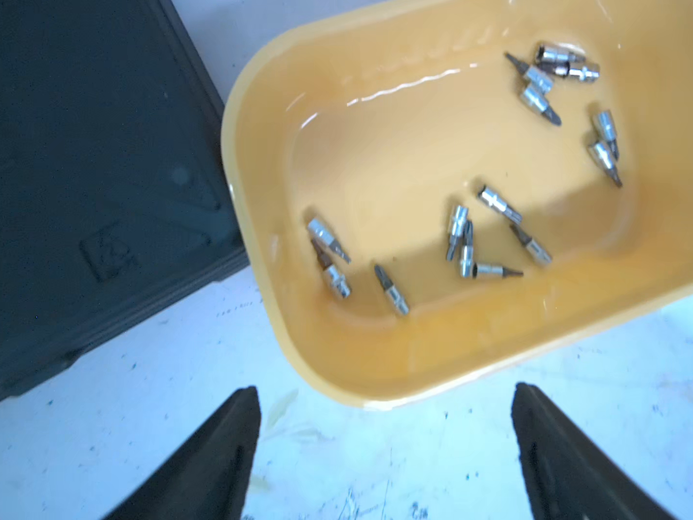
offset fingertips→the black tool case @ 82,220, gripper frame, all three axes
In cm, please. Round it. 13 centimetres to the left, 3 centimetres up, 6 centimetres forward
